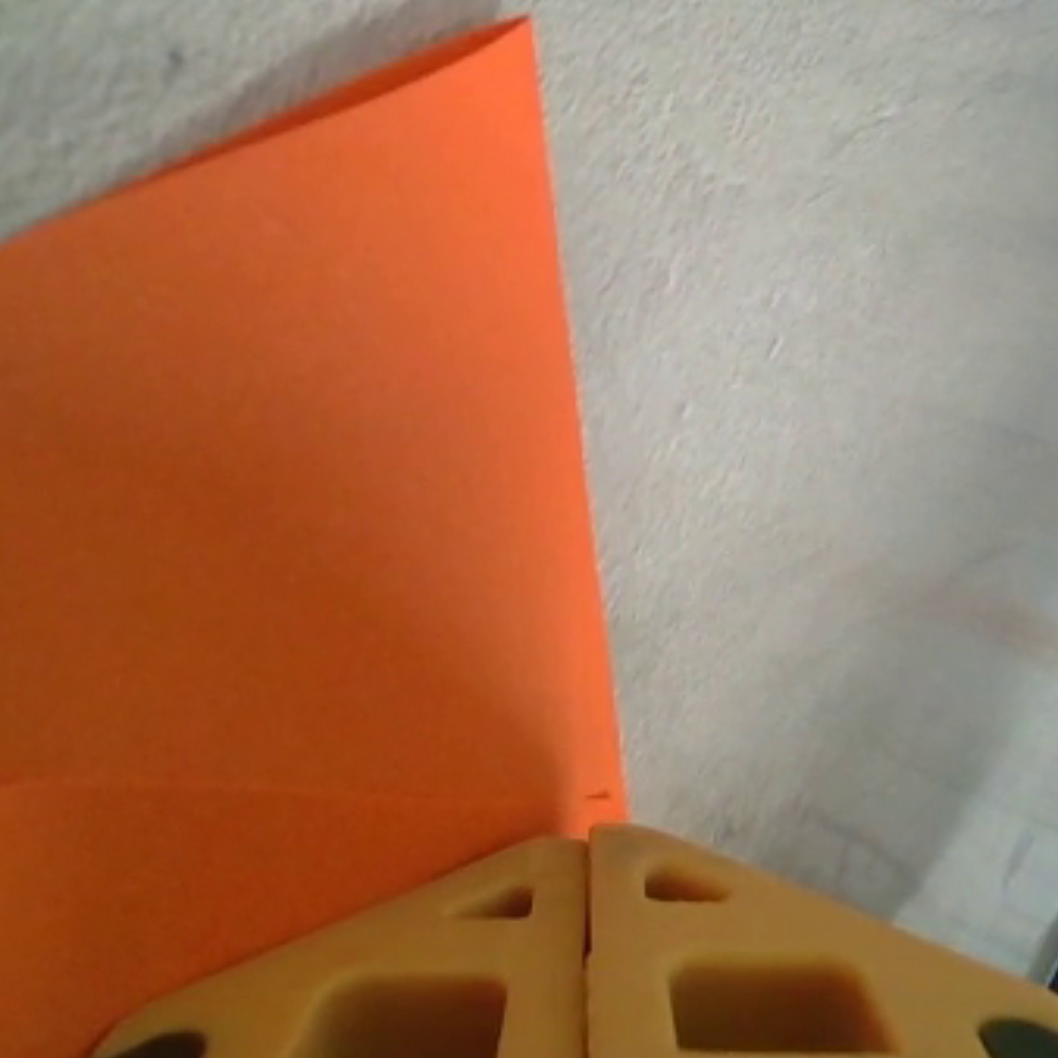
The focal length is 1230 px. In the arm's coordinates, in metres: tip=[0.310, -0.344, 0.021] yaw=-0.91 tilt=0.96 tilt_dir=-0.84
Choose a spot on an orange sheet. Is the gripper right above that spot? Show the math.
Orange sheet: pixel (145, 571)
Spot straight below the gripper: (526, 854)
Gap right in the image ≈ -0.031 m
Gap up in the image ≈ 0.040 m
Image right, in the arm's axes = (cos(yaw), sin(yaw)) = (cos(-0.91), sin(-0.91)) = (0.614, -0.790)
Image up, in the arm's axes = (-sin(yaw), cos(yaw)) = (0.790, 0.614)
Move = gap right × image right + gap up × image up = -0.031 × (0.614, -0.790) + 0.040 × (0.790, 0.614) = (0.013, 0.049) m
Target = tip + move = (0.310, -0.344) + (0.013, 0.049) = (0.323, -0.295) m
Distance to move = √(0.013² + 0.049²) = 0.051 m
Lined up (within 0.02 m)? 0.051 ≥ 0.02, so no
